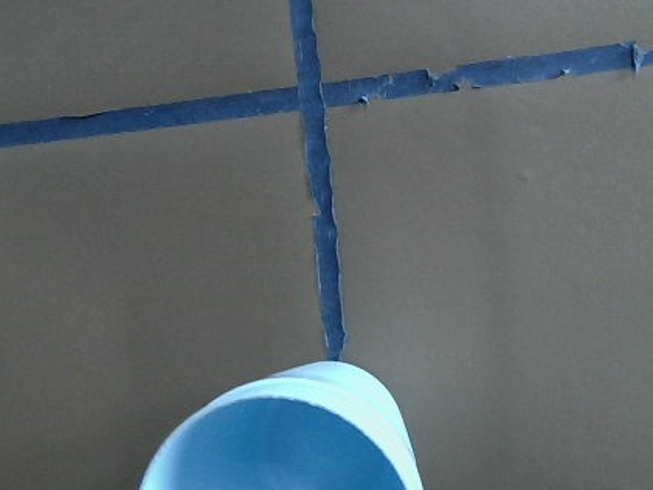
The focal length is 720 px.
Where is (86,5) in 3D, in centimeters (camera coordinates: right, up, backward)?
(-9.9, 9.9, -29.6)

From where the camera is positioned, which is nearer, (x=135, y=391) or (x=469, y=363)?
(x=469, y=363)

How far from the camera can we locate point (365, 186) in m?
0.281

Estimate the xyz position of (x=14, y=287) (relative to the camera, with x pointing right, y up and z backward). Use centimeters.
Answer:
(-13.0, -1.8, -30.5)

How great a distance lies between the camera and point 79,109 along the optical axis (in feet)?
0.978

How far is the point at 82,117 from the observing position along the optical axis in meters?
0.298

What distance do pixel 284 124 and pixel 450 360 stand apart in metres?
0.113

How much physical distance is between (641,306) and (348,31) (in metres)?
0.154

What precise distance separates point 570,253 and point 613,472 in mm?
84

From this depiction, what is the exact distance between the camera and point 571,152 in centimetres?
26.8

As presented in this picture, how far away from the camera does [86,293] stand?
0.984 feet

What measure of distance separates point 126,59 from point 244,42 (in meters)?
0.050

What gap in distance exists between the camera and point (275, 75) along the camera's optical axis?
0.935 feet

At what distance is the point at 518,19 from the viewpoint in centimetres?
27.0

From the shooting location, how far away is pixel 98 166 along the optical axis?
0.297 m

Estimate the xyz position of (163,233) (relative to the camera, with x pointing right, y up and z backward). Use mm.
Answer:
(-66, 5, -294)

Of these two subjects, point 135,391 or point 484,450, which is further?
point 135,391

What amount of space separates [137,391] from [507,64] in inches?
7.77

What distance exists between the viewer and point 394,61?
0.277 metres

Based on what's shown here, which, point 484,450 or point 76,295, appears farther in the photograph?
point 76,295

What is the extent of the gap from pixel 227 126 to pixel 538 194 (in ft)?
0.411
